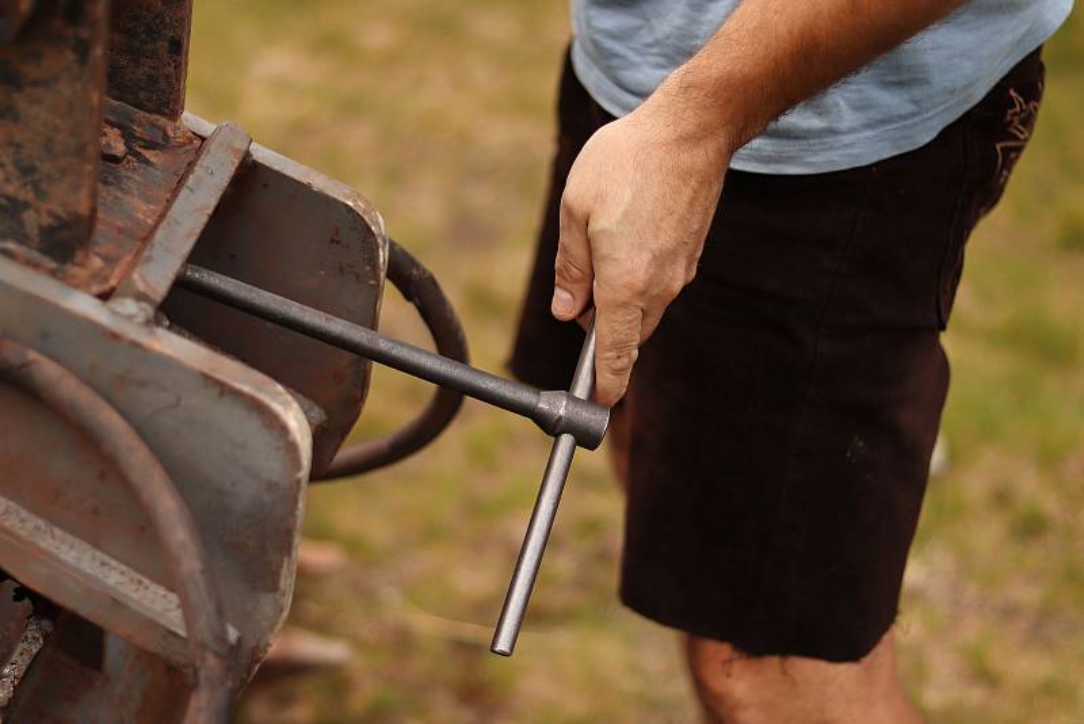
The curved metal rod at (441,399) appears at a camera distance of 4.6 feet.
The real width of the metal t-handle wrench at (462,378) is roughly 0.6 feet.
